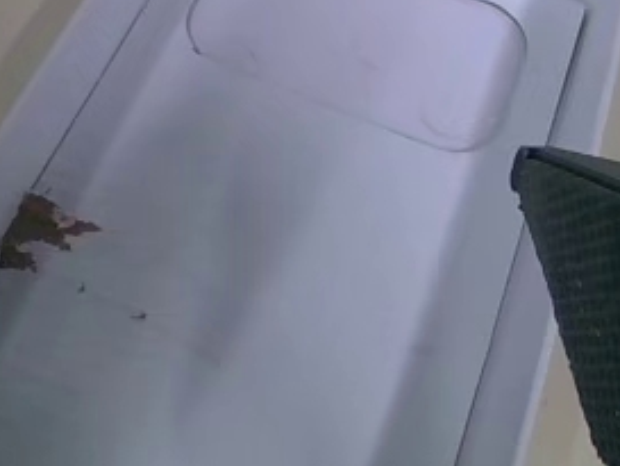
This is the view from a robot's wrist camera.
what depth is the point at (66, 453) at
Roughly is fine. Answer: 0.17 m
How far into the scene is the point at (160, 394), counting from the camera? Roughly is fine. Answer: 0.17 m
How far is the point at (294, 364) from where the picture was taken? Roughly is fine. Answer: 0.18 m
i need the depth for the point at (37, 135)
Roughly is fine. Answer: 0.19 m
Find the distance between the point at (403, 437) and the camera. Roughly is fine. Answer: 0.18 m
